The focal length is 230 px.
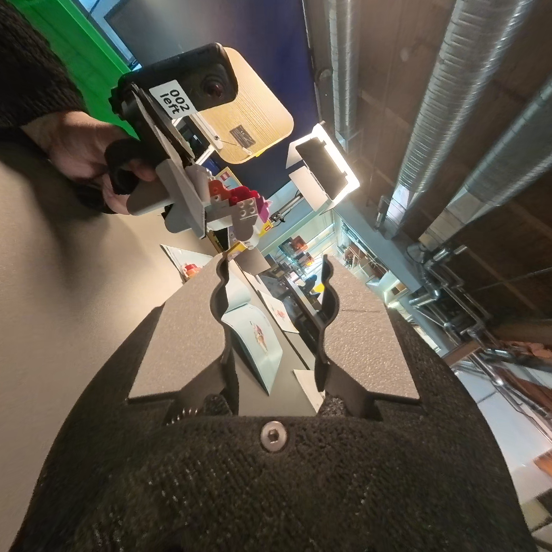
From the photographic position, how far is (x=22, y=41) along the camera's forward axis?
18.9cm

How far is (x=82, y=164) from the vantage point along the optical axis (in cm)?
22.1

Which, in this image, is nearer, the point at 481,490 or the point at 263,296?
the point at 481,490

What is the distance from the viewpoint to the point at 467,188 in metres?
2.496

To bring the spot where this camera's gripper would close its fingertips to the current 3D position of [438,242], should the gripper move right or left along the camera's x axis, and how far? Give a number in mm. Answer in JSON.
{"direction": "right", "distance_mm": 2526}

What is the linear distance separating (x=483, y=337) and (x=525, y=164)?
3640 mm

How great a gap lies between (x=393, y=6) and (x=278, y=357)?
3.563m

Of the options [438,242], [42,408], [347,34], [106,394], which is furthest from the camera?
[438,242]

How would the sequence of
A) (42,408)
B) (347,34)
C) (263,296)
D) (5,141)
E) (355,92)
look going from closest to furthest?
(42,408) → (5,141) → (263,296) → (347,34) → (355,92)

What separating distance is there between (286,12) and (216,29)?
0.448 meters

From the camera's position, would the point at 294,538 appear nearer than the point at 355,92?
Yes

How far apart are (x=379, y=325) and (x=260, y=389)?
248mm

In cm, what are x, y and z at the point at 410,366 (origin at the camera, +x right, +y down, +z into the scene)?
(4.0, 2.7, 6.9)

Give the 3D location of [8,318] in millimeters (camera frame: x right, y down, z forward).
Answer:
(-137, 22, 118)

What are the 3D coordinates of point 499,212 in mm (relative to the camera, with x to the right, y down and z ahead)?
(2910, -834, 3019)

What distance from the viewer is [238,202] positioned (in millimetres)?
192

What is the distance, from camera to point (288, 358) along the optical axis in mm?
468

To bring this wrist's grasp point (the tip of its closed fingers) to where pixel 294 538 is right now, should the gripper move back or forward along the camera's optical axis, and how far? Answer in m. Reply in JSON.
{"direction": "back", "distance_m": 0.115}

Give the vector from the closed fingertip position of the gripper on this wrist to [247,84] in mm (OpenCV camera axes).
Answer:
(-82, -535, 511)

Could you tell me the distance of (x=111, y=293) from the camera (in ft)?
0.616

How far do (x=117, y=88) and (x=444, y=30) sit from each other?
3.225 metres

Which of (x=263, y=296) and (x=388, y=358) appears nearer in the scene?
(x=388, y=358)

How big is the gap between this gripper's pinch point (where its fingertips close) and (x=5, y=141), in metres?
0.260

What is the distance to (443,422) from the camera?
5.6 centimetres

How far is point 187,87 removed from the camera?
22.2cm

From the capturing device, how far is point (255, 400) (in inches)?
10.40

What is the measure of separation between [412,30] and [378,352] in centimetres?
357.2
